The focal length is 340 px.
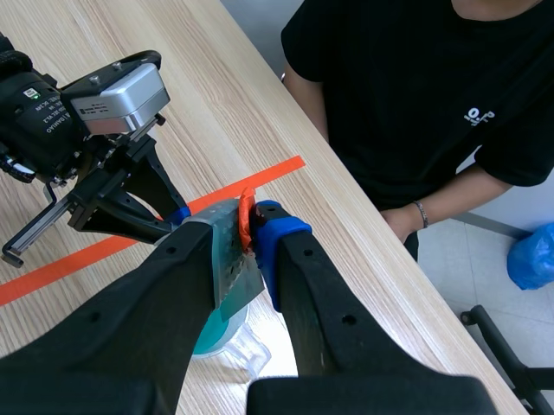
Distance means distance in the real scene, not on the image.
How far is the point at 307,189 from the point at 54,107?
1.140 ft

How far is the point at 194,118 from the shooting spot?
495 mm

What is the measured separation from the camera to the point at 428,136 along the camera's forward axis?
565mm

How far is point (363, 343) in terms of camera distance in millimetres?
61

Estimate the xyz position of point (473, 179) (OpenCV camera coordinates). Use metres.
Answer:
(0.372, -0.051, 0.656)

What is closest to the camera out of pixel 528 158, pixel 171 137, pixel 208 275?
pixel 208 275

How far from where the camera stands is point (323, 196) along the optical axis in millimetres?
513

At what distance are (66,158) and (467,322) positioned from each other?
5.184ft

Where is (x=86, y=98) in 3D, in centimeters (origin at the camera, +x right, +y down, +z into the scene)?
(-10.7, -5.9, 18.4)

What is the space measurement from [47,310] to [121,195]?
20.2 centimetres

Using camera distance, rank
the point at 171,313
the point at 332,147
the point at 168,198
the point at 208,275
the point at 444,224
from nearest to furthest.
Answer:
the point at 171,313 → the point at 208,275 → the point at 168,198 → the point at 332,147 → the point at 444,224

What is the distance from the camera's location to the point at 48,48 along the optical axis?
0.463 m

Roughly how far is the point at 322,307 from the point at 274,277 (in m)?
0.038

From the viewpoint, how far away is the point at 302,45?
57.9 cm

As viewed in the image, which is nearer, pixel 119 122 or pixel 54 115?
pixel 119 122

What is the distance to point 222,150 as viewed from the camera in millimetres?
489

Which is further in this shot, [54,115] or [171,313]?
[54,115]

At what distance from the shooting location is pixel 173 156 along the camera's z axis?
0.458 meters

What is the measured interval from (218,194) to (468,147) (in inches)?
17.37

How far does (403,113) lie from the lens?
0.550m

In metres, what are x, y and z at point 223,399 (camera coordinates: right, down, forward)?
(-0.062, 0.206, 0.355)

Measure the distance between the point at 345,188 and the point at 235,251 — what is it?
43.3cm

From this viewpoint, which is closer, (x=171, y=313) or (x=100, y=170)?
(x=171, y=313)
